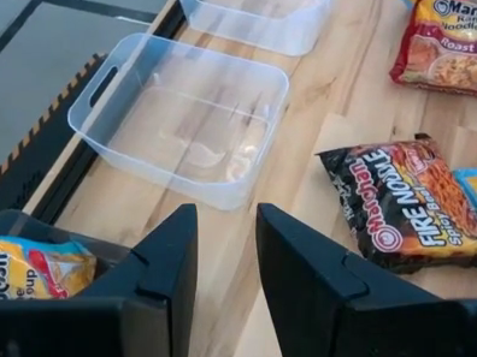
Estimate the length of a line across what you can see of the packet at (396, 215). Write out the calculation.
Real size ≈ 10.5 cm
Edges: (352, 234), (461, 188)
Size in pixels = √((461 - 352)² + (234 - 188)²) = 118 px
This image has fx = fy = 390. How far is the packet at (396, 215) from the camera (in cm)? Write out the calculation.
Distance from the camera = focal length × real size / size in pixels = 390 × 10.5 / 118 = 34.7 cm
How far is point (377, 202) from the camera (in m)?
0.349
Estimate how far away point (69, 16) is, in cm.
191.8
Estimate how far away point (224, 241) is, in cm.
39.5
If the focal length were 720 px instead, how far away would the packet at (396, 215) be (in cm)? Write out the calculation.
Distance from the camera = focal length × real size / size in pixels = 720 × 10.5 / 118 = 64.1 cm
